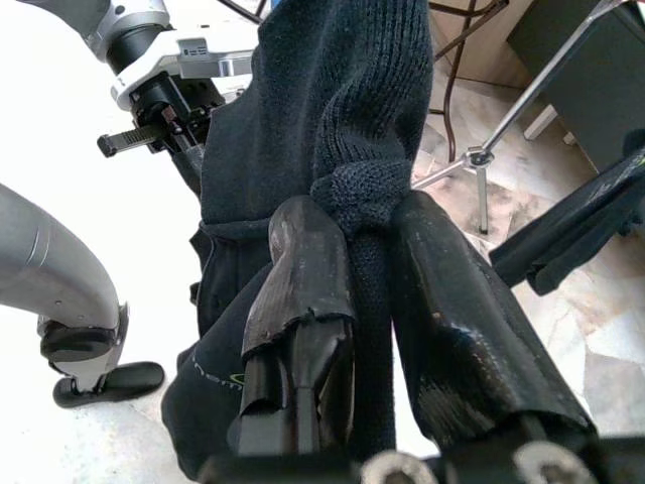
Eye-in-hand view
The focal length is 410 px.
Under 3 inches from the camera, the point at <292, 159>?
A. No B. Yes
A
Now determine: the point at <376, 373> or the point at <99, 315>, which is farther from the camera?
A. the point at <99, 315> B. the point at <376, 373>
A
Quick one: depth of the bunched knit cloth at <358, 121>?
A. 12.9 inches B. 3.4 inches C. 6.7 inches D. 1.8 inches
B
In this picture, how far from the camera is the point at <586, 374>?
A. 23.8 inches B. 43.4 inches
B
